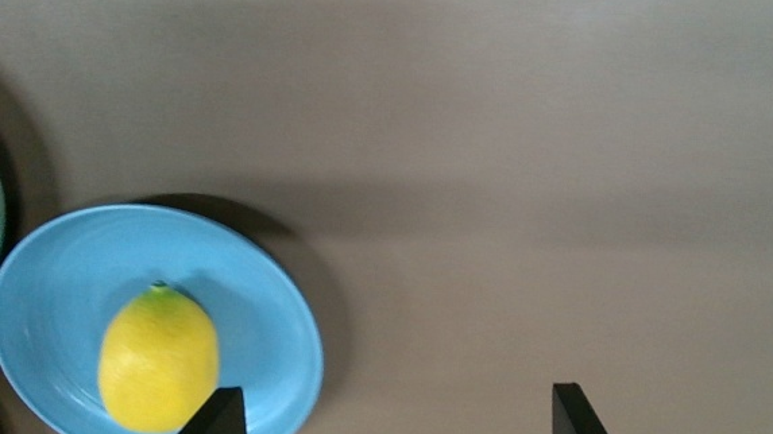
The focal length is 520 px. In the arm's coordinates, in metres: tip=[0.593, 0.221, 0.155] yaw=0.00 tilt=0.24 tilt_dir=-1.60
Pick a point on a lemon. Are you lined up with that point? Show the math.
Lemon: at (159, 347)
Spot straight below the gripper: (415, 206)
Offset right in the image: about -0.139 m
Offset up in the image: about -0.060 m
Image right, in the arm's axes = (cos(yaw), sin(yaw)) = (cos(0.00), sin(0.00)) = (1.000, 0.000)
Image up, in the arm's axes = (-sin(yaw), cos(yaw)) = (0.000, 1.000)
Move = offset right * image right + offset up * image up = -0.139 * (1.000, 0.000) + (-0.060) * (0.000, 1.000) = (-0.139, -0.060) m
Target = tip + move = (0.593, 0.221) + (-0.139, -0.060) = (0.454, 0.161) m
Length of the move = sqrt((-0.139)^2 + (-0.060)^2) = 0.151 m
Lined up (within 0.02 m)? 0.151 >= 0.02, so no
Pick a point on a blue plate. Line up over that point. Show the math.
Blue plate: at (88, 260)
Spot straight below the gripper: (415, 206)
Offset right in the image: about -0.197 m
Offset up in the image: about -0.029 m
Image right, in the arm's axes = (cos(yaw), sin(yaw)) = (cos(0.00), sin(0.00)) = (1.000, 0.000)
Image up, in the arm's axes = (-sin(yaw), cos(yaw)) = (0.000, 1.000)
Move = offset right * image right + offset up * image up = -0.197 * (1.000, 0.000) + (-0.029) * (0.000, 1.000) = (-0.197, -0.029) m
Target = tip + move = (0.593, 0.221) + (-0.197, -0.029) = (0.396, 0.192) m
Length of the move = sqrt((-0.197)^2 + (-0.029)^2) = 0.199 m
Lined up before moving (within 0.02 m)? 0.199 >= 0.02, so no
